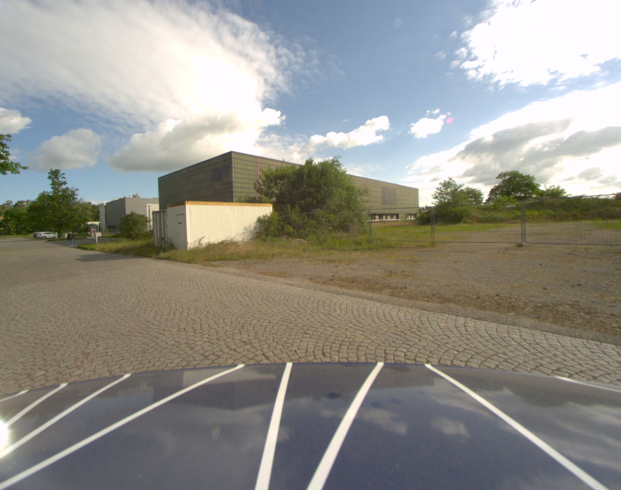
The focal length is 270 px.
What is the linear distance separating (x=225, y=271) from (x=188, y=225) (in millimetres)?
5615

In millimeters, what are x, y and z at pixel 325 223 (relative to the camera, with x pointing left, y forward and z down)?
(-1060, 20698, -1704)

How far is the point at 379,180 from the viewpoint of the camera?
6226 cm

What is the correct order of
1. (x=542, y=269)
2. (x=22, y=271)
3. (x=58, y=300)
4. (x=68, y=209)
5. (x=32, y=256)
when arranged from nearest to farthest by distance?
(x=58, y=300) → (x=542, y=269) → (x=22, y=271) → (x=32, y=256) → (x=68, y=209)

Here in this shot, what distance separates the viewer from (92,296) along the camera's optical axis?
6.51 m

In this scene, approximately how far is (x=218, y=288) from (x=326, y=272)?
338 centimetres

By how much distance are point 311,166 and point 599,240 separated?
670 inches

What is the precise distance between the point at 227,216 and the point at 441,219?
43.2m

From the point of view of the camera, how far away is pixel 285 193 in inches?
881

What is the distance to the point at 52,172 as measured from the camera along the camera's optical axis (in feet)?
157

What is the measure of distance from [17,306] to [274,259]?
764 cm

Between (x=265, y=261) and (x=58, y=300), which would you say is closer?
(x=58, y=300)

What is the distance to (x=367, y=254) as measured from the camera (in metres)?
12.4

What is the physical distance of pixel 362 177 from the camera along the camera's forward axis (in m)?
56.2

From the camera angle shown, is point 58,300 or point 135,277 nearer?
point 58,300

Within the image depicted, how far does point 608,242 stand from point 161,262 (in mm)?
21057

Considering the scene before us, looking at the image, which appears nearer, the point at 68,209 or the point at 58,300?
the point at 58,300

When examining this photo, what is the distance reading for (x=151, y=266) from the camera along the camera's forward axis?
10871 millimetres

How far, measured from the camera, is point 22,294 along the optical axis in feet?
22.6

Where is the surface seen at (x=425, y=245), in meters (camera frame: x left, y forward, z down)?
(-5.68, 14.05, 0.01)

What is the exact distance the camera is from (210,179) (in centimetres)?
3509

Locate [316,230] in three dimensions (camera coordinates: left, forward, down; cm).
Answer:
(-34, 1866, -103)

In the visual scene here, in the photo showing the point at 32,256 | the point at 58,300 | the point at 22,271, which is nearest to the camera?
the point at 58,300
